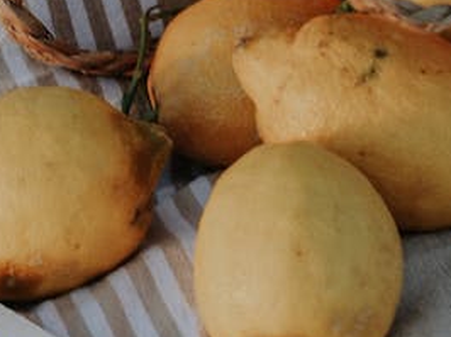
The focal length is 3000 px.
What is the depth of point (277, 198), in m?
1.109
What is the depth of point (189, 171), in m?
1.257
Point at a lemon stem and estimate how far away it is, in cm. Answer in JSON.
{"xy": [141, 68], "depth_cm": 122.6}
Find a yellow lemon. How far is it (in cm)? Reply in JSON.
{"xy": [390, 112], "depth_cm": 114.9}
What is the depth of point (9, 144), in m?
1.173
